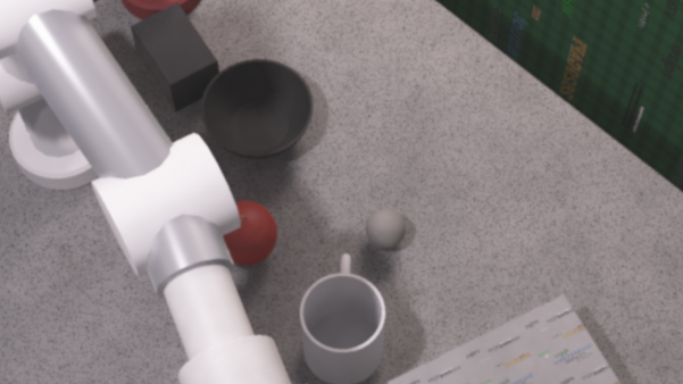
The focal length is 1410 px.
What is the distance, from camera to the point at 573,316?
4.618 feet

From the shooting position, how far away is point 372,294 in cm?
139.2

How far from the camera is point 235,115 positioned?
1575 millimetres

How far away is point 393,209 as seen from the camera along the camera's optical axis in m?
1.525

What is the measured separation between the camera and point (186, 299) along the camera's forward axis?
109.7 cm

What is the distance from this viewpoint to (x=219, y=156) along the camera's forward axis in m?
1.557

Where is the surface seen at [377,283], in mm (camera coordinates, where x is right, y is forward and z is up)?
(38, 1486, -97)

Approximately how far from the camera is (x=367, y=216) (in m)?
1.522

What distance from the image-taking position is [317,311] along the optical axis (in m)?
1.441

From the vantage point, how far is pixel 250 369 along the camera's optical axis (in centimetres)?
106.0
